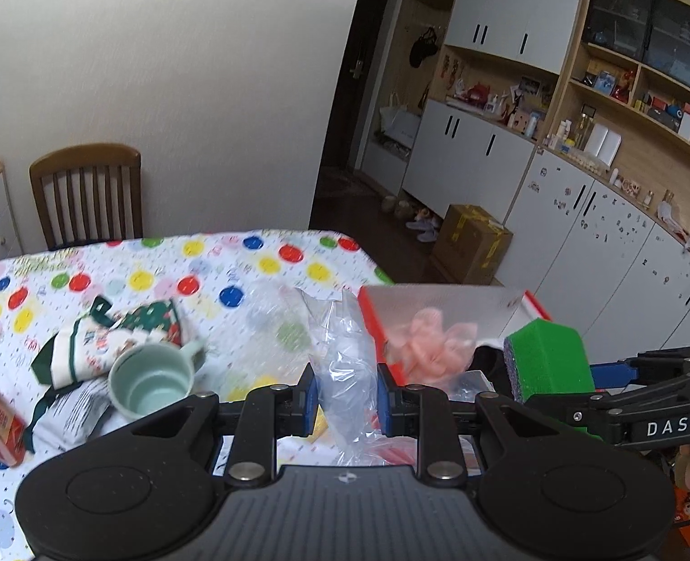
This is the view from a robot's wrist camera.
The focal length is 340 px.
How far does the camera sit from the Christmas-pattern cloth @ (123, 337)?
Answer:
Close to 296 mm.
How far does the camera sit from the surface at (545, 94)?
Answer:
Close to 1763 mm.
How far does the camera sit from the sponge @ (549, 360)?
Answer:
Close to 170 mm.
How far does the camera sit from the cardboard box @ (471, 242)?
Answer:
Close to 1834 mm.
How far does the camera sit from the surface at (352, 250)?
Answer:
Close to 652 mm.
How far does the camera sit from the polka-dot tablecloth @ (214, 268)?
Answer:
Close to 520 mm.
